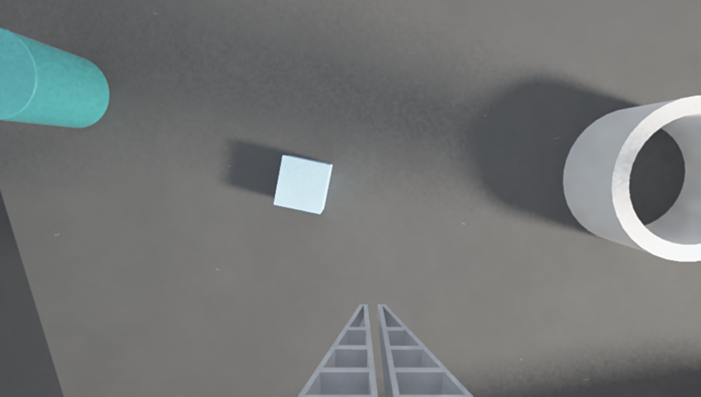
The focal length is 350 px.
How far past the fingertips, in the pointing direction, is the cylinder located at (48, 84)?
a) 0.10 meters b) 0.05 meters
a)
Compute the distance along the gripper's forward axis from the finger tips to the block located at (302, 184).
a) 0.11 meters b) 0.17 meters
a)
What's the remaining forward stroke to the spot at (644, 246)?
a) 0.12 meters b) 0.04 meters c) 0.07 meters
c)
